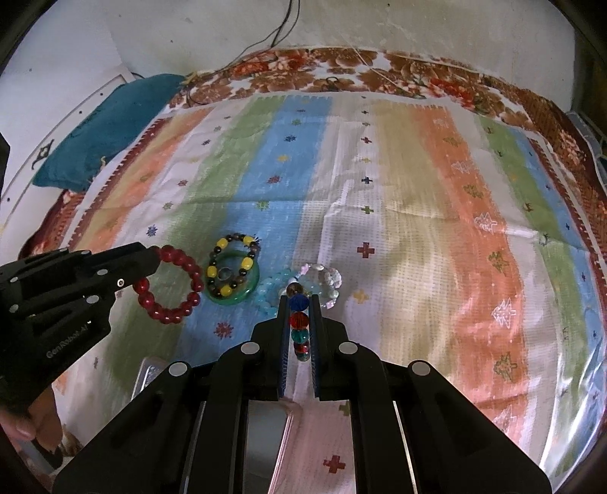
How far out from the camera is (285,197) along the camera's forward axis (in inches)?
12.62

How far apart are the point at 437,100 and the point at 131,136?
92.7 cm

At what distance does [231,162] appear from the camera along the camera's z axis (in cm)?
38.8

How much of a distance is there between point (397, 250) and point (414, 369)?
205mm

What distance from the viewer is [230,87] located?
614mm

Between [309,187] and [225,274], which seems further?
[309,187]

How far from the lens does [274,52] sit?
626 millimetres

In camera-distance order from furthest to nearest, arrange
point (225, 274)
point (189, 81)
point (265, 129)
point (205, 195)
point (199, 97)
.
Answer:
point (189, 81) → point (199, 97) → point (265, 129) → point (205, 195) → point (225, 274)

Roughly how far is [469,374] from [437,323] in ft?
0.229

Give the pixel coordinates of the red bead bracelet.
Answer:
[170,283]

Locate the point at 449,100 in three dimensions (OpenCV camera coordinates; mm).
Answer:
(401, -403, 447)

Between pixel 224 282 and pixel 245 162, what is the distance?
226 millimetres

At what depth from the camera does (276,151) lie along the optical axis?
0.386 m

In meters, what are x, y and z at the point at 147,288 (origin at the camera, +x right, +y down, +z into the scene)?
(-0.104, 0.027, 0.130)

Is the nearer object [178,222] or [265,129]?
[178,222]

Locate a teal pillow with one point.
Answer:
[110,125]

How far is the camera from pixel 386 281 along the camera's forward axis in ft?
0.773

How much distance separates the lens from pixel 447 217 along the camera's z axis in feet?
0.877

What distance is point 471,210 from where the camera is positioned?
0.272 metres

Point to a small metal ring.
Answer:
(224, 272)
